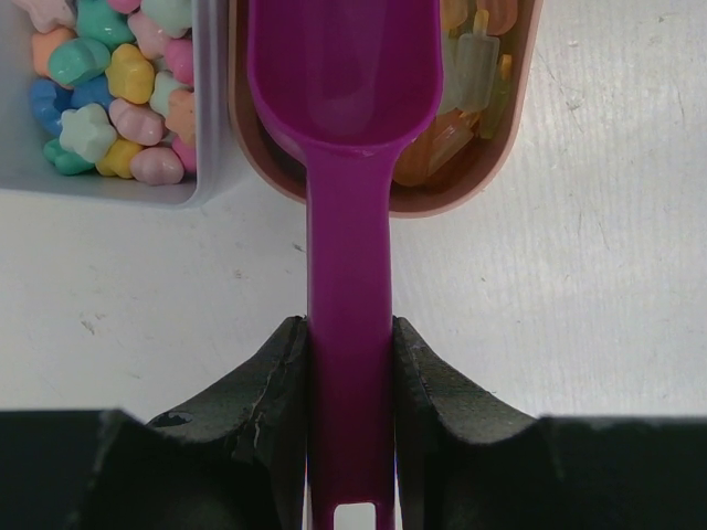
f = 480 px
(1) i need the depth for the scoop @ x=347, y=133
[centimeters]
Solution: Somewhere near 13.4 centimeters.
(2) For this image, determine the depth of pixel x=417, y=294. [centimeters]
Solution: Around 23.2 centimeters.
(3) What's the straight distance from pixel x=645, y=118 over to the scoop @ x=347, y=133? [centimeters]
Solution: Just about 13.6 centimeters.
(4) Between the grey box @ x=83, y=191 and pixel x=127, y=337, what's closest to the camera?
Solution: The grey box @ x=83, y=191 is nearer.
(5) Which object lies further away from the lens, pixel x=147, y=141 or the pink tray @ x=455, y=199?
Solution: The farther one is pixel x=147, y=141.
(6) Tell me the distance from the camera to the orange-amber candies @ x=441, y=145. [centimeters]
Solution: I'd estimate 17.9 centimeters.
